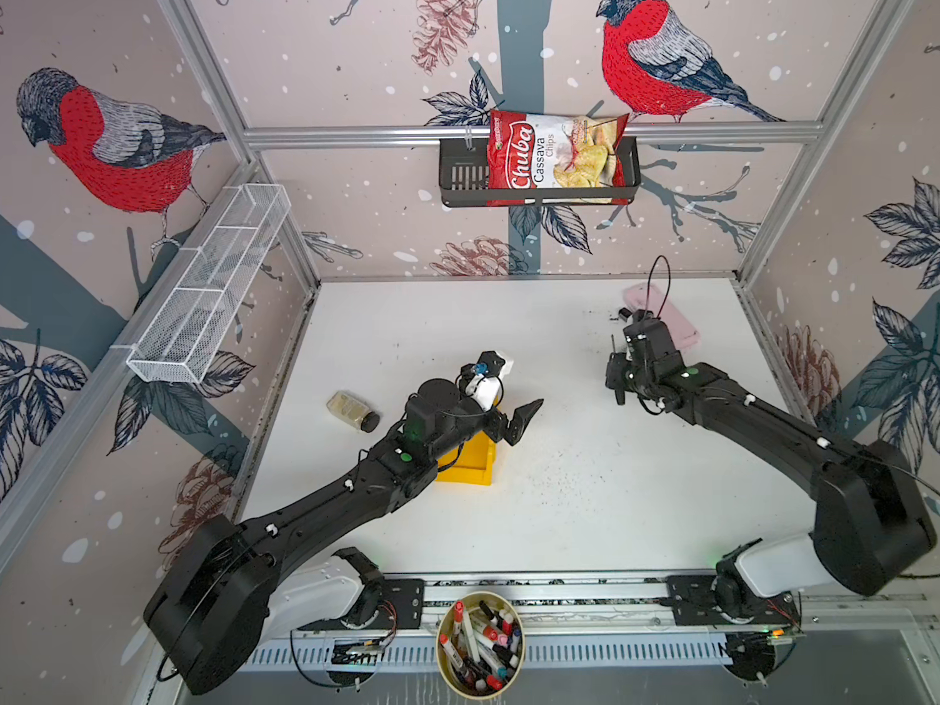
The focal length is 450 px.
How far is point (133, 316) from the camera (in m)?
0.677
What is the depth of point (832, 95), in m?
0.896
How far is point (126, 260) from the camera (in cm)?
69.3
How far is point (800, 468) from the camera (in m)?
0.481
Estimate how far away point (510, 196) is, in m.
0.914
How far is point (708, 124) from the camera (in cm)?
95.1
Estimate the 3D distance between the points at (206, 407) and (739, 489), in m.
1.013
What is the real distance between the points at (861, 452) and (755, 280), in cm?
88.5
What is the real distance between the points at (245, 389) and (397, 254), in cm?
48.6
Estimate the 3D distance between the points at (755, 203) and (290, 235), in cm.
114.1
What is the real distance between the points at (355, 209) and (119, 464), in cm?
68.5
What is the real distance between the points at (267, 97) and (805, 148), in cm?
112.3
